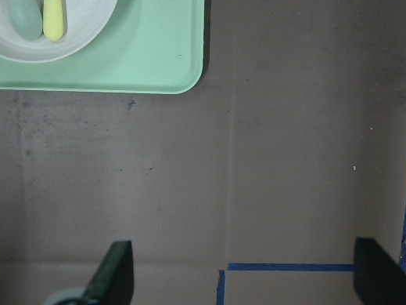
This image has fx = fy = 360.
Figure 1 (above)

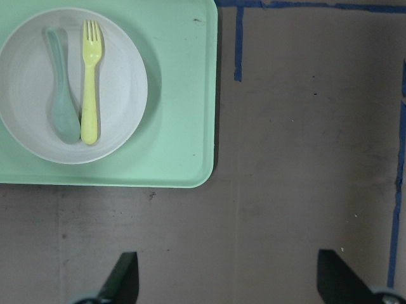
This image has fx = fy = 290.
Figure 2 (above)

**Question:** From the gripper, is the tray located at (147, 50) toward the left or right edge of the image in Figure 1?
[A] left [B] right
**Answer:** [A] left

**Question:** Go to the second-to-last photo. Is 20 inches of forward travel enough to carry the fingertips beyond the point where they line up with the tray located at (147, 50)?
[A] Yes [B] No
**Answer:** [A] Yes

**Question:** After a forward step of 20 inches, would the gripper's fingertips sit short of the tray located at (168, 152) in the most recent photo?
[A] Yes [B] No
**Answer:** [B] No

